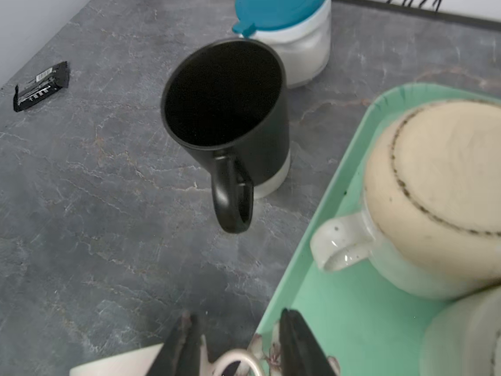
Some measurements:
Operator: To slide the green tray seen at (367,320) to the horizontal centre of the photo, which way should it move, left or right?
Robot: Left.
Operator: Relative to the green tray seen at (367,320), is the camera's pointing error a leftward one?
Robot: Yes.
